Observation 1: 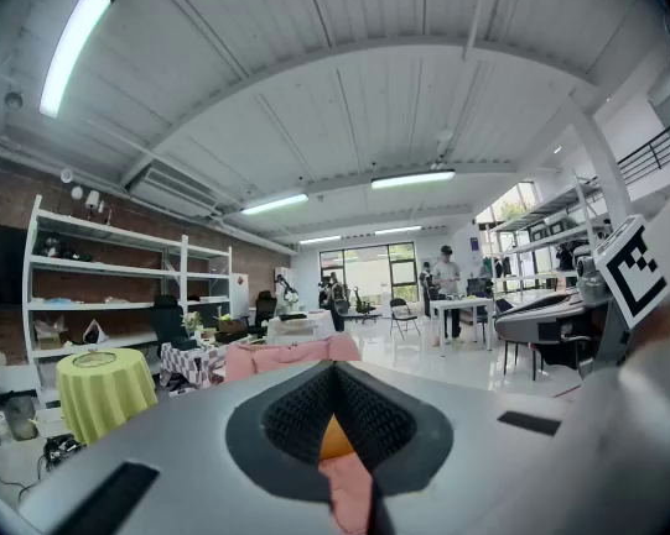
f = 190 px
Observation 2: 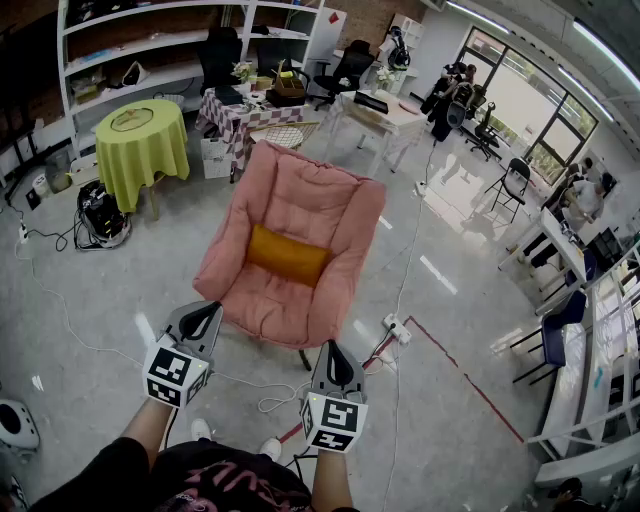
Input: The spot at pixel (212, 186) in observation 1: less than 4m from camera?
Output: yep
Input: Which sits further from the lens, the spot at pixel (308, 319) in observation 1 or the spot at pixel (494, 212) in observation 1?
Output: the spot at pixel (494, 212) in observation 1
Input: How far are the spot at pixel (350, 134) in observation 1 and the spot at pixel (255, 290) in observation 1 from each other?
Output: 4.17m
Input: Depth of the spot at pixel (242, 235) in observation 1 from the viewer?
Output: 4.00m
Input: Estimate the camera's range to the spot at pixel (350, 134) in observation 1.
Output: 1.95m
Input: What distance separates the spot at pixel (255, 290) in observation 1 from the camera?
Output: 4.68m
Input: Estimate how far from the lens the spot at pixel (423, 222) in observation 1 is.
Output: 4.82m
